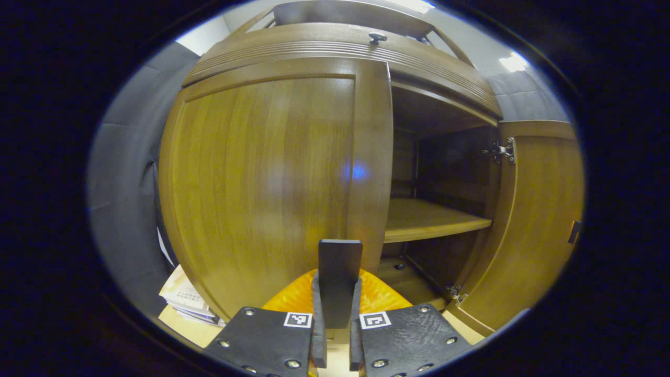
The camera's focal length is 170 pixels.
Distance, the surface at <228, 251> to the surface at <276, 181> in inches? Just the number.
4.7

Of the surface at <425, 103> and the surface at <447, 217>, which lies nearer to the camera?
surface at <425, 103>

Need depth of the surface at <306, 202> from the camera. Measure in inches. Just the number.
6.3

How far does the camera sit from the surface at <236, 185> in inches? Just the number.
6.1

